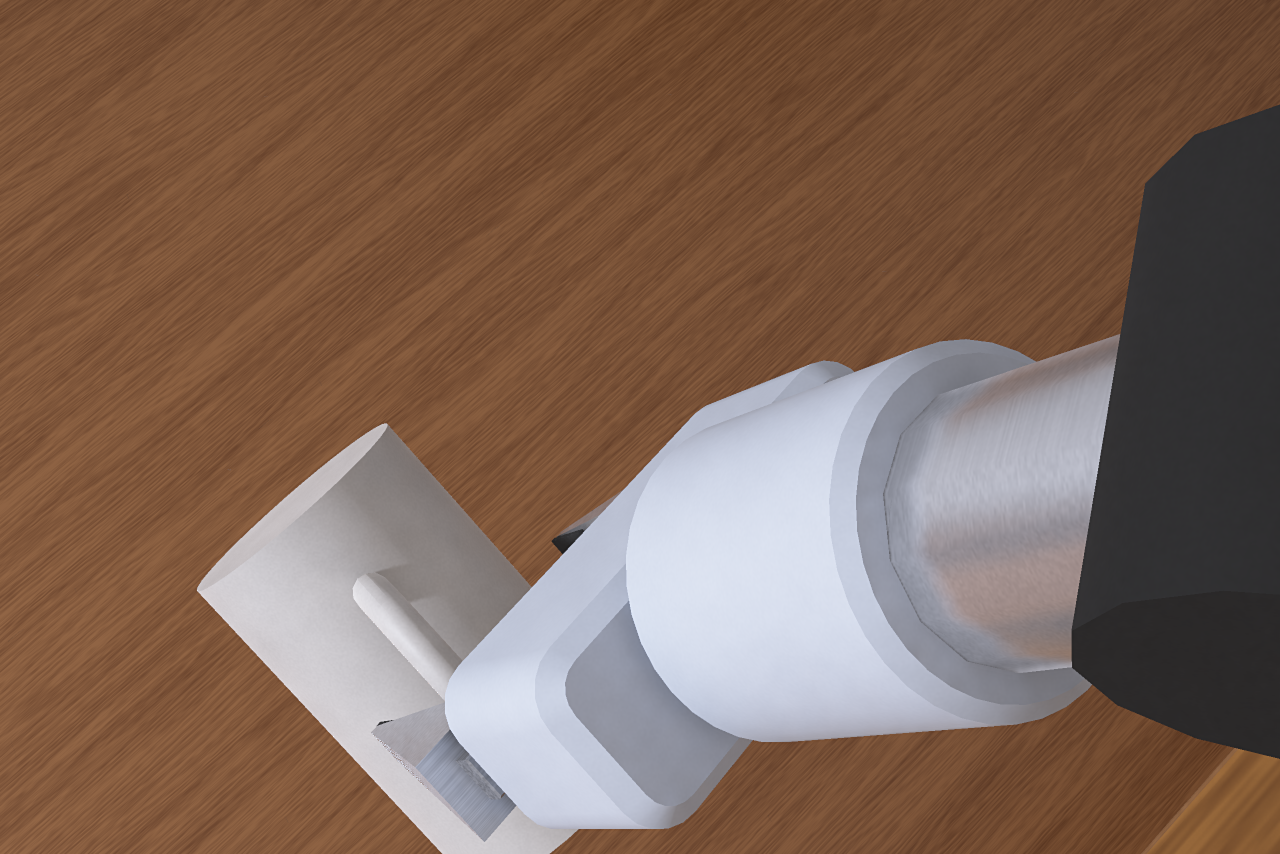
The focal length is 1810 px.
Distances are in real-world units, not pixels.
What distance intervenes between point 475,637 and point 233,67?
1309 millimetres

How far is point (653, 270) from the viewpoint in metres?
1.598

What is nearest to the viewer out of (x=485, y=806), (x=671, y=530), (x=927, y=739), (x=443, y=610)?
(x=671, y=530)

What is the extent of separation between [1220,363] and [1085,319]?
1.395 meters

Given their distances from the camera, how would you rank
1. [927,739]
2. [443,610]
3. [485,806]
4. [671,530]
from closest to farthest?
[671,530], [485,806], [443,610], [927,739]

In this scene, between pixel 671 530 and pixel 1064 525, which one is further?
pixel 671 530

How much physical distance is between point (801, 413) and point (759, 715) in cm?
5.9

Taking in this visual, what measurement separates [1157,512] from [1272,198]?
43 millimetres

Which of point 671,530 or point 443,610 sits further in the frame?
point 443,610

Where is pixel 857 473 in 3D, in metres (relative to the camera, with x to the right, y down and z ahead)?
(0.034, 0.007, 0.286)

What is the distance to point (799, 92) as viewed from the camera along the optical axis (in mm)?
1673

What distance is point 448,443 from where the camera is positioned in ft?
5.024

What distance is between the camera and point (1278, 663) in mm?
219

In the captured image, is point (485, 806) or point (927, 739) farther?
point (927, 739)

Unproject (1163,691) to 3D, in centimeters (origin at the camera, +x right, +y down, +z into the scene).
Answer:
(6.9, 3.5, 23.9)

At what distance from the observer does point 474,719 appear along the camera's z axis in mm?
363

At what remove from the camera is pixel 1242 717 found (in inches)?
9.46

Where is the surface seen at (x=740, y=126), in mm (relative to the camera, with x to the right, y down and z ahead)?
(92, -275, 1658)

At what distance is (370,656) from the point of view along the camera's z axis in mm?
478

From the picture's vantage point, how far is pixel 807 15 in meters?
1.708

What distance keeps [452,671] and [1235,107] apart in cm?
140.0

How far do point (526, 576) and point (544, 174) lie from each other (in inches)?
15.13

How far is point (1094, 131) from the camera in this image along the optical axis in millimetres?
1654
